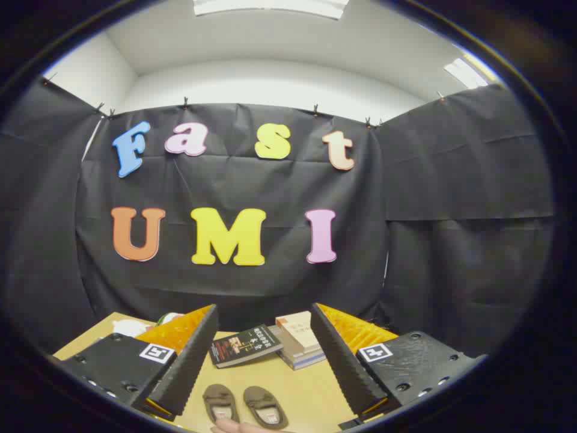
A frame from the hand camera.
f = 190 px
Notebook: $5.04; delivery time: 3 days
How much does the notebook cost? $5.04
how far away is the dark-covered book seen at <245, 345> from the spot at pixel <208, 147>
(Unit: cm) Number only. 107.8
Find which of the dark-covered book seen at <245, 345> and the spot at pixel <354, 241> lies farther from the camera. spot at pixel <354, 241>
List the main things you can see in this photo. Gripper jaws, colourful letters, black curtain, books, small brown shoes, table
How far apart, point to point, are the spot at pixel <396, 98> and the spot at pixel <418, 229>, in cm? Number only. 152.5
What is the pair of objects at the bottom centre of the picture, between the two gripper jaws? Small brown shoes
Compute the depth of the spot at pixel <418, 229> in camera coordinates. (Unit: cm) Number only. 82.1
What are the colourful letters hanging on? The letters are hanging on a black curtain.
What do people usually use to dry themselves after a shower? A towel
